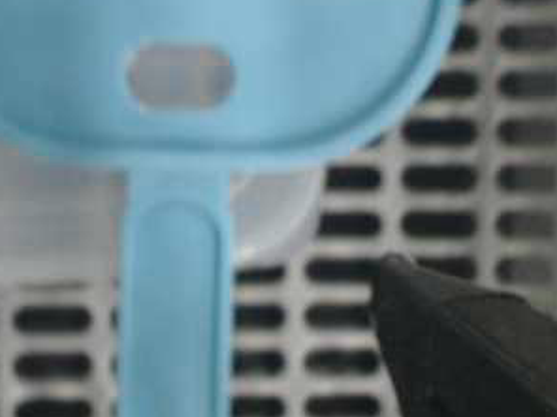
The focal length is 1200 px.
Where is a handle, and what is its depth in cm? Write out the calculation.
Location: (172, 361)
Endpoints: (116, 351), (229, 352)
Size in pixels = sqrt((229 - 116)^2 + (352 - 351)^2) = 113 px
Physical size ≈ 2.6 cm
Distance from the camera = focal length * physical size / size in pixels = 1200 * 2.6 / 113 = 27.6 cm
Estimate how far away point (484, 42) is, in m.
0.373
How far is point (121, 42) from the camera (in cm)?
27.4
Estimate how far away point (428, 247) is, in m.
0.366
